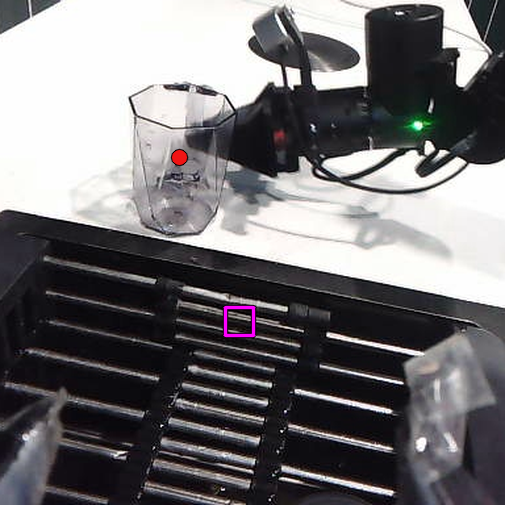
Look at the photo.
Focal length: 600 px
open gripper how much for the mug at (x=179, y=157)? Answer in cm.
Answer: 7.0
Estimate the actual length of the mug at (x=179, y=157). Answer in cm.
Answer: 12.1
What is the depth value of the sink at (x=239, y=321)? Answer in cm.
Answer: 43.7
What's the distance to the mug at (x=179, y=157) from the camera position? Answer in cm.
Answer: 43.8
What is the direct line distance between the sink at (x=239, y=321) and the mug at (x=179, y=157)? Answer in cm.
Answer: 12.9
